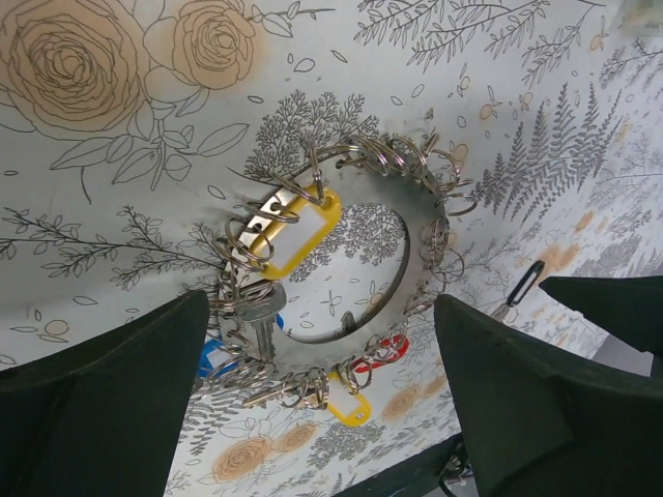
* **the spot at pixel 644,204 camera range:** 419 mm
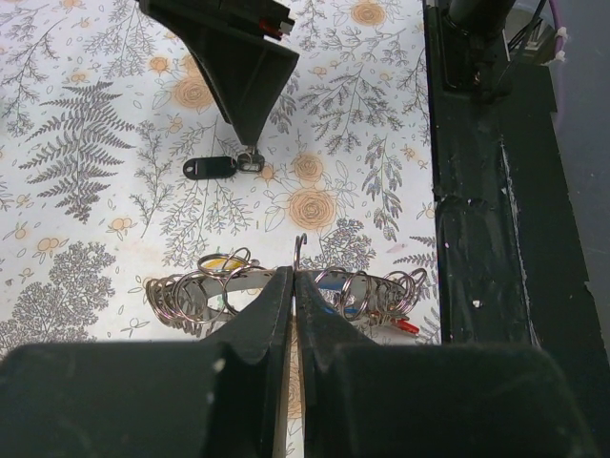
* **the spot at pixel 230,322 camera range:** 90 mm
